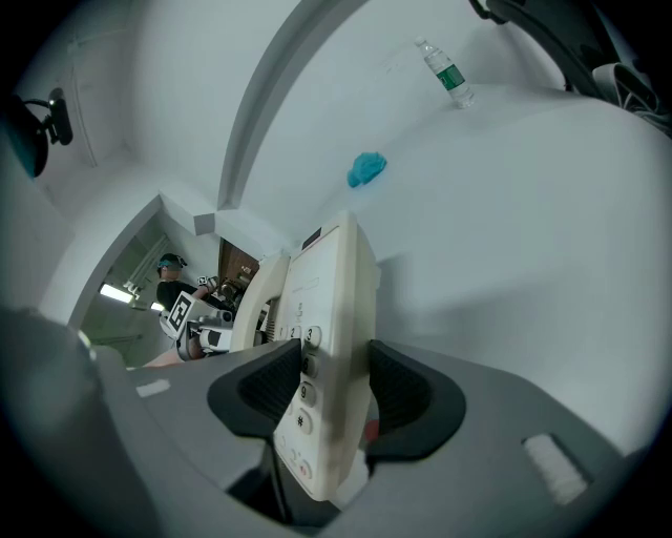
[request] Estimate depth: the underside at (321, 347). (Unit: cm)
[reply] Its depth is about 9.0 cm.
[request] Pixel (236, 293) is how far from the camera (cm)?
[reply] Approximately 238.2 cm.
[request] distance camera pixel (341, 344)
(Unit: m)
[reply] About 0.086 m.
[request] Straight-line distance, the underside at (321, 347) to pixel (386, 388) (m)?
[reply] Just about 0.044 m.
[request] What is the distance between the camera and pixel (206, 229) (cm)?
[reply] It's 139.1 cm away.
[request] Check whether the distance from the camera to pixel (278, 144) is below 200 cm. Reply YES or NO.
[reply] YES
